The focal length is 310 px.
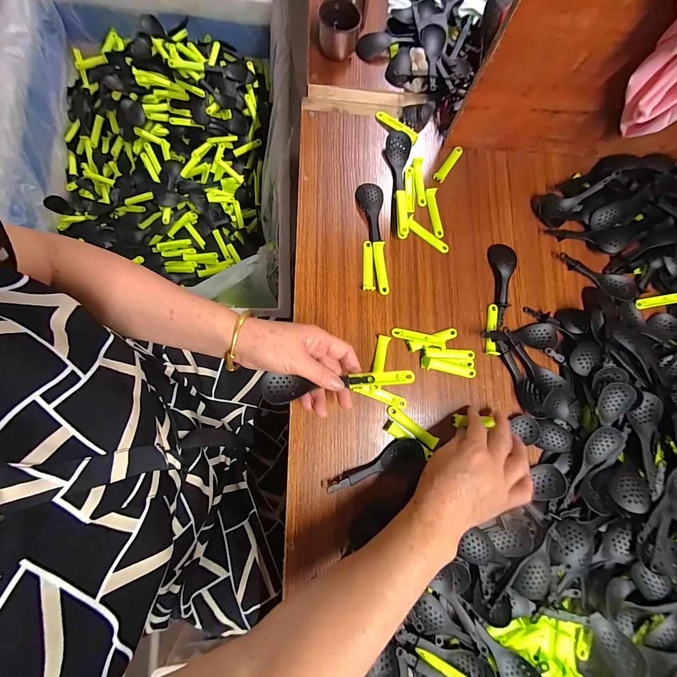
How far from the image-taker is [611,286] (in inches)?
18.97

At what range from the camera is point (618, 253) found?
486 mm

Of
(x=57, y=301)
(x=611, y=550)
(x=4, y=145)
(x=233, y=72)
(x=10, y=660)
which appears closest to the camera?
(x=10, y=660)

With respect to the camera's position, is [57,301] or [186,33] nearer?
[57,301]

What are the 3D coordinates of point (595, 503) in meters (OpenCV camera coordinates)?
(0.325, 0.209, 0.387)

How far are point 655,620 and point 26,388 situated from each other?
2.237 feet

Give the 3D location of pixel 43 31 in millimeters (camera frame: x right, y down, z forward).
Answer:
(-703, -733, 730)

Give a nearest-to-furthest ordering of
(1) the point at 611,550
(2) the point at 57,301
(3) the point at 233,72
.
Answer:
(2) the point at 57,301 → (1) the point at 611,550 → (3) the point at 233,72

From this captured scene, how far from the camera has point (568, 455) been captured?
16.49 inches

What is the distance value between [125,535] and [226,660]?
146mm

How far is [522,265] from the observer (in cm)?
47.3

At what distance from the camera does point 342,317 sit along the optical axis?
0.428 meters

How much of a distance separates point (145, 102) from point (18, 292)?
0.790m

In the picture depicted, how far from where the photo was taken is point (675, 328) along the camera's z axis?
47.1 cm

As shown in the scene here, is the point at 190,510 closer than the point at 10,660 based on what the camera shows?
No

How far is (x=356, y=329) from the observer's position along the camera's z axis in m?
0.426

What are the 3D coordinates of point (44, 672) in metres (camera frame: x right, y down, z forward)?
(-0.150, 0.170, 0.156)

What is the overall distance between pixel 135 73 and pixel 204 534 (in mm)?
985

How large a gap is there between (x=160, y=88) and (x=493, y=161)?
76.8cm

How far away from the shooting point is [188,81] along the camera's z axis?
73.3 cm

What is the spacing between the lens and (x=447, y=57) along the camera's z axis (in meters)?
0.505

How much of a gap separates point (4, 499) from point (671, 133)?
2.857ft

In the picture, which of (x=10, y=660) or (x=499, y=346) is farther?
(x=499, y=346)
